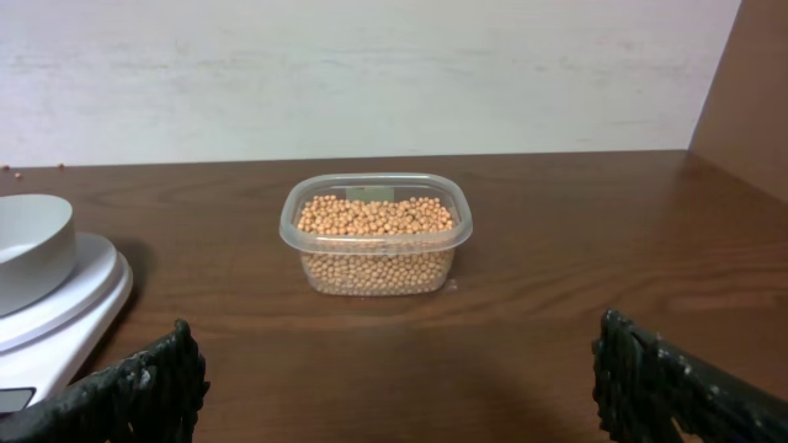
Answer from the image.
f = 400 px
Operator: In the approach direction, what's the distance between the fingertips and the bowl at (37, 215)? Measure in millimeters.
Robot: 227 millimeters forward.
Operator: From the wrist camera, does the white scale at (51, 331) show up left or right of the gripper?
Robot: Left, no doubt.
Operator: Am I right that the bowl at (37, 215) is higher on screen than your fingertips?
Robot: Yes.
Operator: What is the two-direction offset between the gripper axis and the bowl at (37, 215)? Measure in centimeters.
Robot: It's 30 centimeters left and 6 centimeters down.
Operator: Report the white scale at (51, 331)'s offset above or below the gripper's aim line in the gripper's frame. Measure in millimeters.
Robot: Move the gripper 121 millimeters down.
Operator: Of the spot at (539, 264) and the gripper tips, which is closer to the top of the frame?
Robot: The spot at (539, 264) is closer to the top edge than the gripper tips.
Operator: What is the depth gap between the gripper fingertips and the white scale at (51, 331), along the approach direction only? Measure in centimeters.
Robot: About 15 centimeters along the axis.
